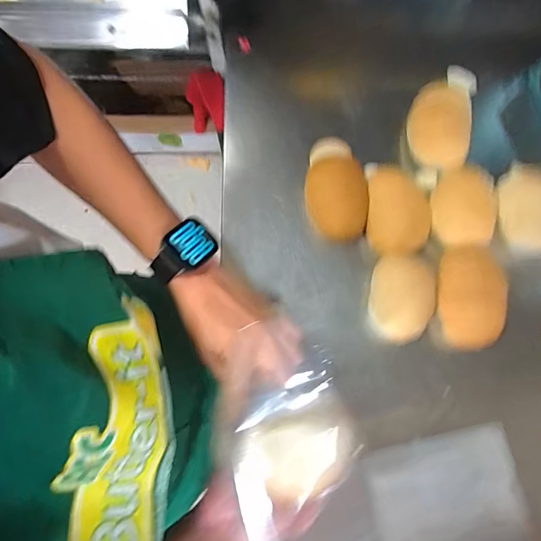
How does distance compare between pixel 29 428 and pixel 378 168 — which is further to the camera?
pixel 378 168

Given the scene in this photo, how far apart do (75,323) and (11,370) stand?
0.171 ft

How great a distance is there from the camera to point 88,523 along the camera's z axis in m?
0.23

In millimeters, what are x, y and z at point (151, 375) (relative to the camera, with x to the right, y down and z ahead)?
(-76, 67, 252)

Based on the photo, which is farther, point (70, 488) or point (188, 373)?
point (188, 373)

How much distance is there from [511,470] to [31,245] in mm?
592

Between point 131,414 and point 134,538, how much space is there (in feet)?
0.26

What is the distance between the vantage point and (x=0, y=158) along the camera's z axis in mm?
296

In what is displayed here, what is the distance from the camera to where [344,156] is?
22.86 inches

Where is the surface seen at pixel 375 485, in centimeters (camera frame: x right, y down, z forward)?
(13.6, 28.0, 51.5)

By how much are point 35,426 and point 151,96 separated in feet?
3.69

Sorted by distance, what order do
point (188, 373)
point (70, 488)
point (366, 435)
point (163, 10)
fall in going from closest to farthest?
point (70, 488), point (188, 373), point (366, 435), point (163, 10)

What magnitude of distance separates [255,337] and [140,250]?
5.17 inches

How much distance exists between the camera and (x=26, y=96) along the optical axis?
28.8cm

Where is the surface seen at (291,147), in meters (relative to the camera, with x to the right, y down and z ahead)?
(0.044, -0.258, 0.830)

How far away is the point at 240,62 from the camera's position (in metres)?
0.70

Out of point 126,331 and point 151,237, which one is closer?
point 126,331

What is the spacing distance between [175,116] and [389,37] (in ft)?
2.09

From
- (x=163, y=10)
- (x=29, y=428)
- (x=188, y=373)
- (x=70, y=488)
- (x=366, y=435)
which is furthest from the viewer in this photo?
(x=163, y=10)

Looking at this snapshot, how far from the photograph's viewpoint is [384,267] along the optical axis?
0.56m

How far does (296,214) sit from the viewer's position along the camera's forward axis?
603mm

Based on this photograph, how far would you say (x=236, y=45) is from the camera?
2.249 ft

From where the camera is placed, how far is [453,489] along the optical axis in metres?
0.50
